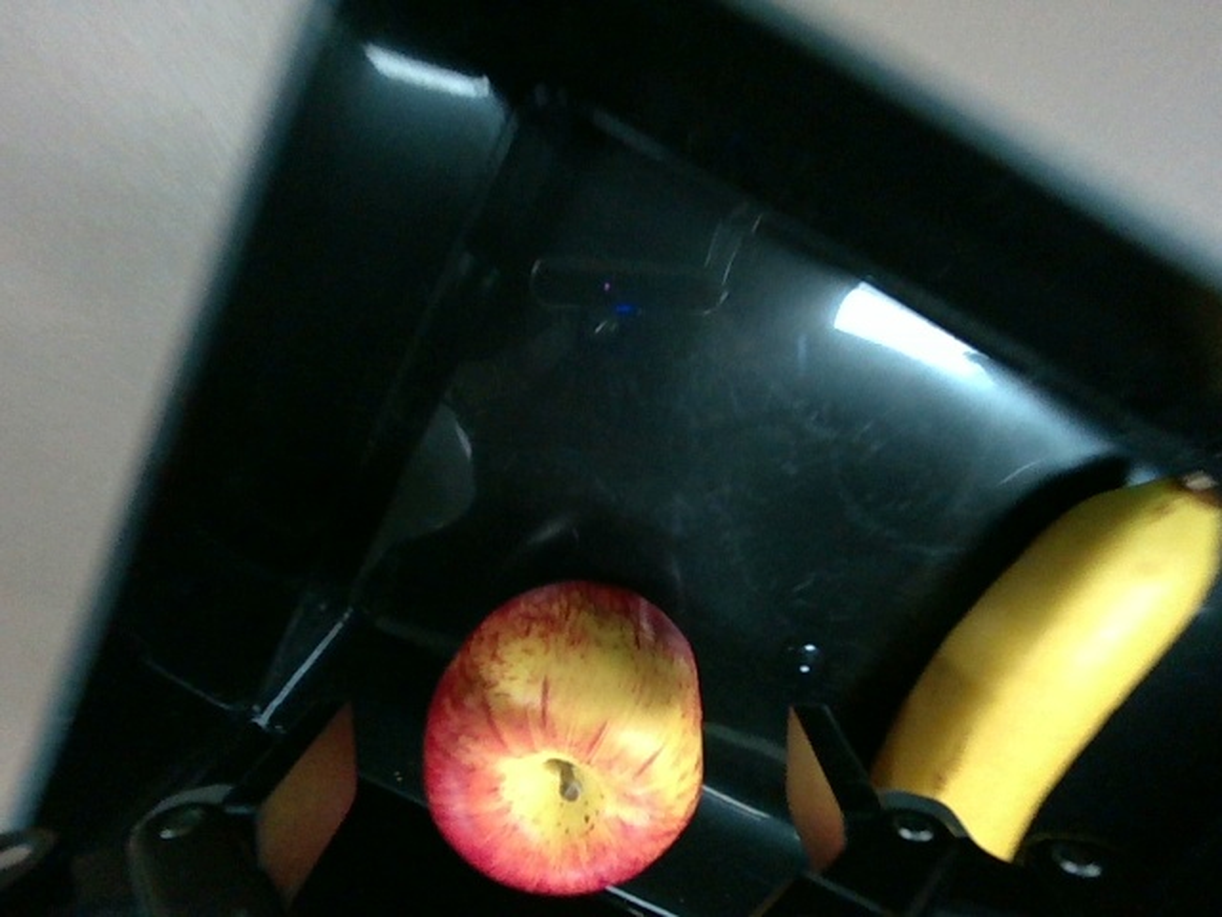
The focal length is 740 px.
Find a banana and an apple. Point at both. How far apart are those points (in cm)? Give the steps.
Banana: pixel (1089, 610), depth ~ 18.7 cm
Apple: pixel (562, 730), depth ~ 16.6 cm
Gap across the image ~ 13.5 cm
Depth gap = 18.7 - 16.6 = 2.1 cm
Distance = sqrt(gap across the image**2 + depth gap**2) = sqrt(13.5**2 + 2.1**2) = 13.7 cm
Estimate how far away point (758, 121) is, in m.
0.140
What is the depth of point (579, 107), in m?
0.193
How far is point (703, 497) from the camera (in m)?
0.220
